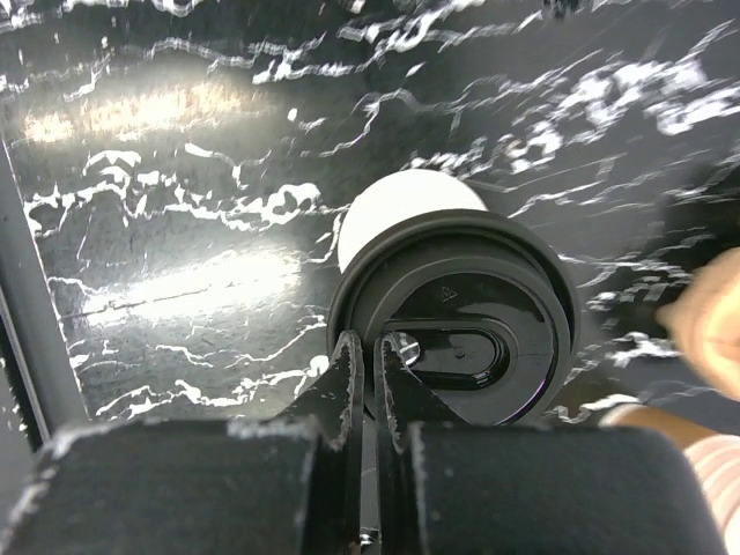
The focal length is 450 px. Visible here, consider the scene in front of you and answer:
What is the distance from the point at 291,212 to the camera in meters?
0.335

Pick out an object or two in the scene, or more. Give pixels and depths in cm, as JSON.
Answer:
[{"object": "round black lid", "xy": [457, 335], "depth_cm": 14.6}]

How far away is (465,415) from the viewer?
152 millimetres

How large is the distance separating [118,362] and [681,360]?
0.463 metres

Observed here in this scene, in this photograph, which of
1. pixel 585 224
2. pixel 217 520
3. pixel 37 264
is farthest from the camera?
pixel 585 224

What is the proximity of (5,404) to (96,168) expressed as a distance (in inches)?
7.28

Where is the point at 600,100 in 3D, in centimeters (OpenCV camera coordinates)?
(17.7, -14.3, 35.2)

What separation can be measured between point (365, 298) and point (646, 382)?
35.4 cm

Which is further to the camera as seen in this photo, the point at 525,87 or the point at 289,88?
the point at 525,87

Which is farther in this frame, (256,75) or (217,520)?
(256,75)

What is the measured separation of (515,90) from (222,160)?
22.5 cm

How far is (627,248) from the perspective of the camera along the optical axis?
372mm

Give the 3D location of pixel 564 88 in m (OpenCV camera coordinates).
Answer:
(0.147, -0.150, 0.347)

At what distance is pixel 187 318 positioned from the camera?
336 millimetres

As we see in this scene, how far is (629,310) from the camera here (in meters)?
0.379

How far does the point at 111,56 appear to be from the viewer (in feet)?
1.003

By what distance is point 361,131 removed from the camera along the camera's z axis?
33.3 cm

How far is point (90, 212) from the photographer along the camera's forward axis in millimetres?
318
